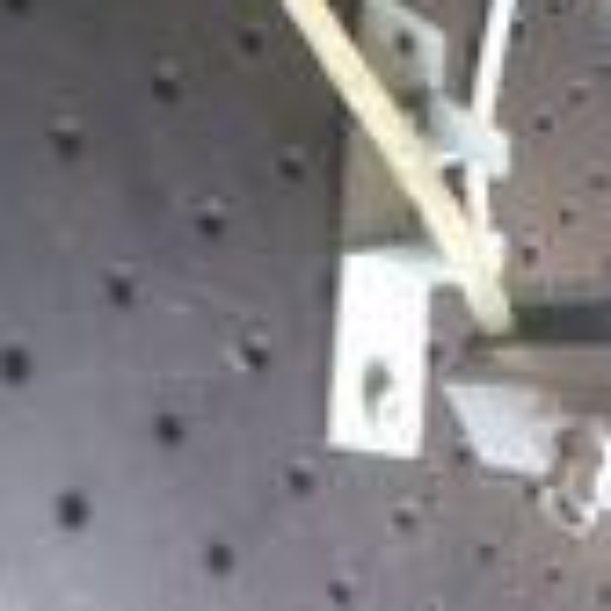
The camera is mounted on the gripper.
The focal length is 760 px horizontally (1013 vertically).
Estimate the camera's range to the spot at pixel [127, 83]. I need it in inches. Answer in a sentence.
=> It's 6.0 in away.
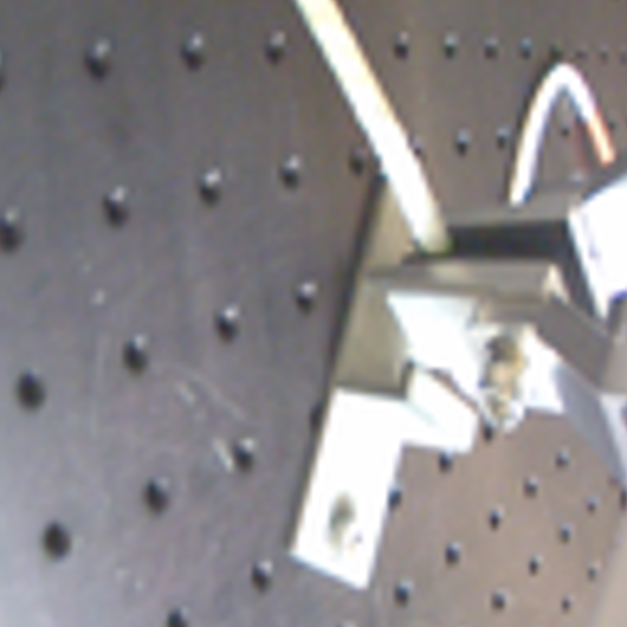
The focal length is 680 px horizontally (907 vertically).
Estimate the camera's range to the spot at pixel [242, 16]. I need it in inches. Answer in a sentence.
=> It's 6.3 in away.
